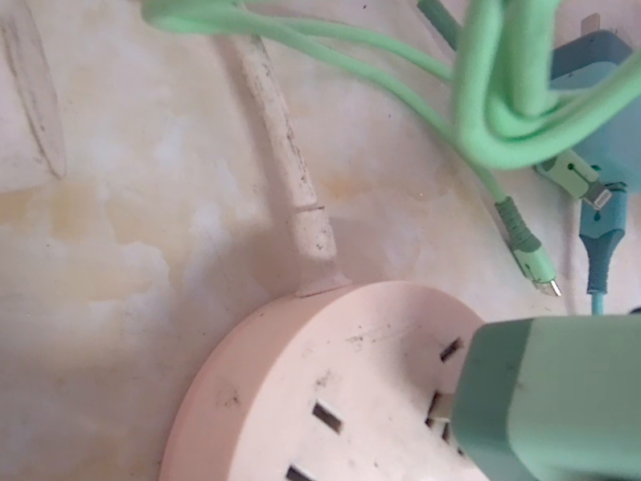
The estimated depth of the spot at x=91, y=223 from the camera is 0.11 m.
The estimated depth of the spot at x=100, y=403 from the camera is 0.11 m.
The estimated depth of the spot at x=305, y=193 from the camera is 0.13 m.
